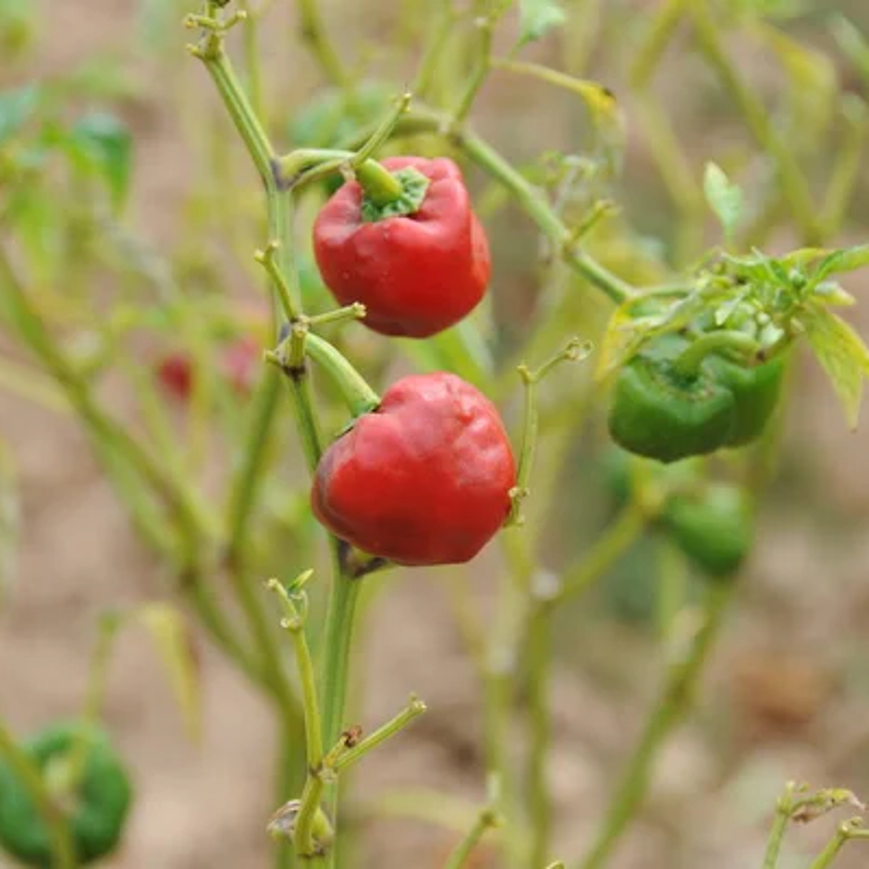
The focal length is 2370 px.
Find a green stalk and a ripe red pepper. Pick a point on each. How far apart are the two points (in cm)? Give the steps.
Green stalk: at (545, 218), depth ≈ 77.3 cm
Ripe red pepper: at (419, 473), depth ≈ 67.7 cm
Gap across the image ≈ 9.1 cm
Depth gap = 77.3 − 67.7 = 9.6 cm
Distance = √(gap across the image² + depth gap²) = √(9.1² + 9.6²) = 13.2 cm
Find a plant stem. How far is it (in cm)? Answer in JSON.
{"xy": [303, 671], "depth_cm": 66.7}
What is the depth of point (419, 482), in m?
0.677
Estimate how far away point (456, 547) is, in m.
0.685
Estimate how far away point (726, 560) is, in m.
1.134
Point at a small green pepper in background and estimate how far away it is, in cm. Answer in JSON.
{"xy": [691, 401], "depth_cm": 75.1}
